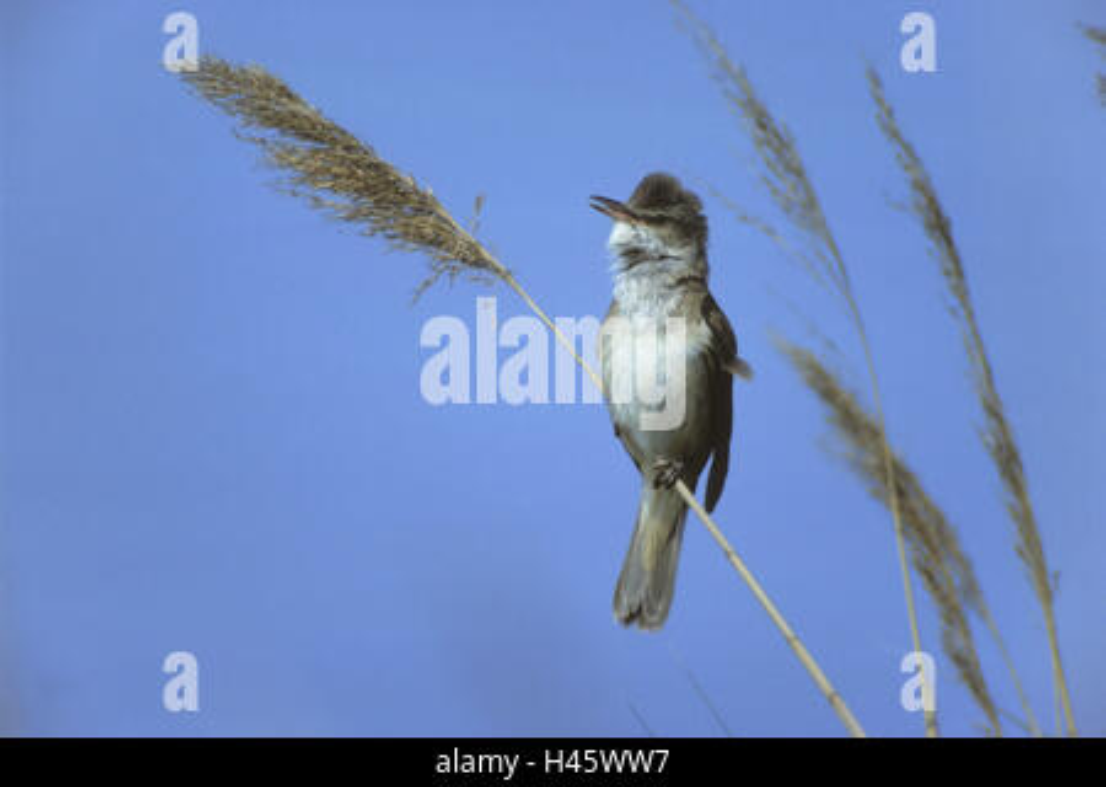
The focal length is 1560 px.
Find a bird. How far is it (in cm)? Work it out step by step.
Pixel: (669, 360)
Edges: (659, 625), (664, 173)
Size in pixels = √((664 − 659)² + (625 − 173)²) = 452 px
Actual size ≈ 18.0 cm
Depth = focal length × actual size ÷ size in pixels = 1560 × 18.0 ÷ 452 = 62.1 cm
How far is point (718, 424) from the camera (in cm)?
63.0
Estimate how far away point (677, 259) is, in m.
0.626
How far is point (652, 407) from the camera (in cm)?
62.8
